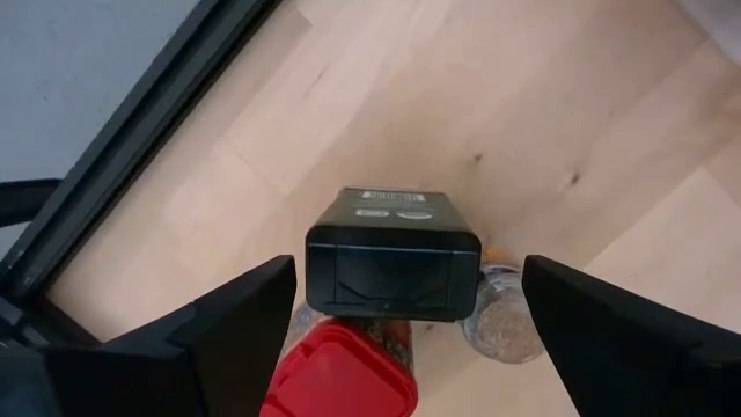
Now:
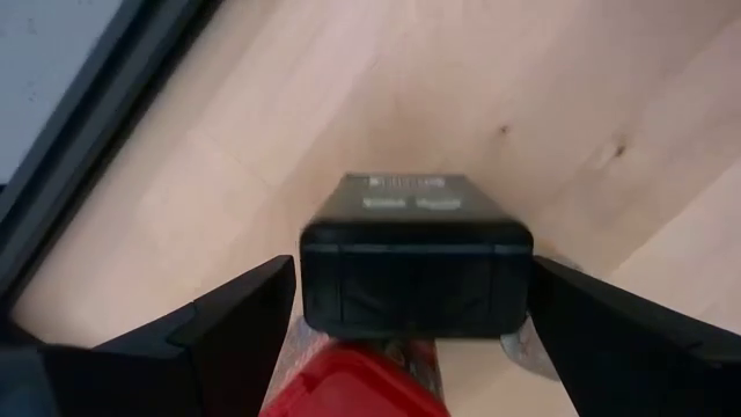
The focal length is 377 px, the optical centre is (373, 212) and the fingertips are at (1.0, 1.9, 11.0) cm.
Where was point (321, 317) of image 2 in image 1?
[318, 299]
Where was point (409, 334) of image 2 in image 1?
[385, 314]
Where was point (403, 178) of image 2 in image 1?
[390, 194]
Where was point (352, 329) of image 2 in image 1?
[342, 309]
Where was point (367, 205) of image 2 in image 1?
[358, 214]
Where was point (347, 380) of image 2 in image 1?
[337, 348]
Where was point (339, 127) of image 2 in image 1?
[341, 148]
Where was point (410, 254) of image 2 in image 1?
[389, 253]
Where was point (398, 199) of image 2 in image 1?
[383, 211]
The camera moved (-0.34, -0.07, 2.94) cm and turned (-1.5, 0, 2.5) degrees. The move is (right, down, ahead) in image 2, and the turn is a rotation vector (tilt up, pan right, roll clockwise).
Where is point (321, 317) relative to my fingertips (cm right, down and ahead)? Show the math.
In image 1: (318, 299)
Lens distortion: small
Corrected for the turn = (318, 299) rotated by (1.5, 0, -2.5) degrees = (322, 291)
Shift in y = 291 - 317 = -26 px
Pixels from centre = 291 - 212 = 79 px
Depth = (focal length * move down - pixels from centre * move ahead) / shift = (377 * (-0.07) - 79 * 2.94) / (-26) = (-26.39 - 232.26) / (-26) = -258.65 / (-26) = 9.9 cm
Right of the camera = (x - centre x) * depth / focal length = (321 - 373) * 9.9 / 377 = -1.4 cm
Down from the camera = (y - centre y) * depth / focal length = (317 - 212) * 9.9 / 377 = 2.8 cm
From the fingertips = (right, down, depth) - fingertips = (-1.4, 2.8, 9.9) - (1.0, 1.9, 11.0) = (-2.4, 0.9, -1.1) cm
Is that point where the fingertips would close? maybe
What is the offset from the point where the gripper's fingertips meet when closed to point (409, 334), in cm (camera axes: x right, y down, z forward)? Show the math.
In image 1: (385, 314)
Lens distortion: small
Corrected for the turn = (385, 314) rotated by (1.5, 0, -2.5) degrees = (389, 303)
Shift in y = 303 - 334 = -31 px
Pixels from centre = 303 - 212 = 91 px
Depth = (focal length * move down - pixels from centre * move ahead) / shift = (377 * (-0.07) - 91 * 2.94) / (-31) = (-26.39 - 267.54) / (-31) = -293.93 / (-31) = 9.5 cm
Right of the camera = (x - centre x) * depth / focal length = (409 - 373) * 9.5 / 377 = 0.9 cm
Down from the camera = (y - centre y) * depth / focal length = (334 - 212) * 9.5 / 377 = 3.1 cm
From the fingertips = (right, down, depth) - fingertips = (0.9, 3.1, 9.5) - (1.0, 1.9, 11.0) = (-0.1, 1.2, -1.5) cm
Is that point where the fingertips would close? yes
